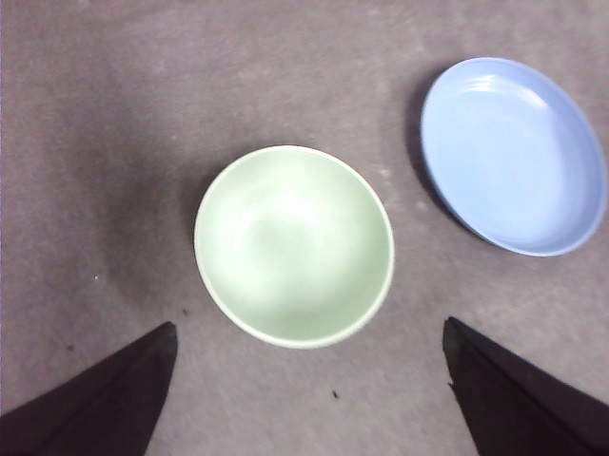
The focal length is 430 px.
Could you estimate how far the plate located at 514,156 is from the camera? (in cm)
42.7 centimetres

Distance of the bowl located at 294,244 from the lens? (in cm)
33.1 centimetres

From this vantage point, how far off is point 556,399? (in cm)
7.8 centimetres

